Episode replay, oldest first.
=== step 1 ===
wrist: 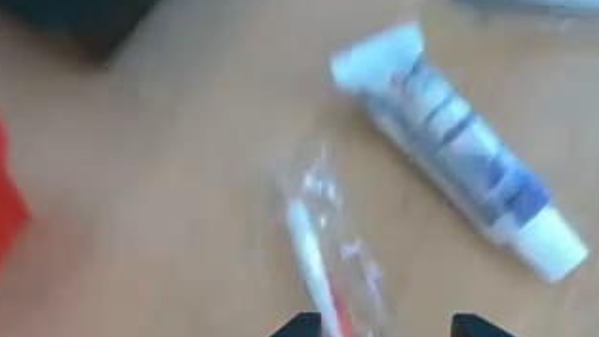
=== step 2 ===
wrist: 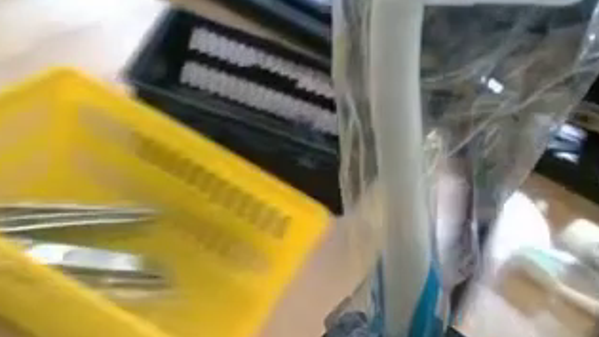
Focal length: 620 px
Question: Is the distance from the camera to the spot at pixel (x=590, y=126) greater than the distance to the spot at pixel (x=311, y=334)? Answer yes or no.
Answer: No.

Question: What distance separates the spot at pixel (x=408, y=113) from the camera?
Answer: About 8.5cm.

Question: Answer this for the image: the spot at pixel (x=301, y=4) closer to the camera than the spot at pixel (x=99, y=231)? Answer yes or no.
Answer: No.

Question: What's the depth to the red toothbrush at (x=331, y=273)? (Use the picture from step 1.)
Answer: About 19.6cm.

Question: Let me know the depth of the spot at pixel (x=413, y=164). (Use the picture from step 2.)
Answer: About 8.6cm.

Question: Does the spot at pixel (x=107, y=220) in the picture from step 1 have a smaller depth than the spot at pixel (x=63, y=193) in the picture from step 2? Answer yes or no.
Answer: Yes.

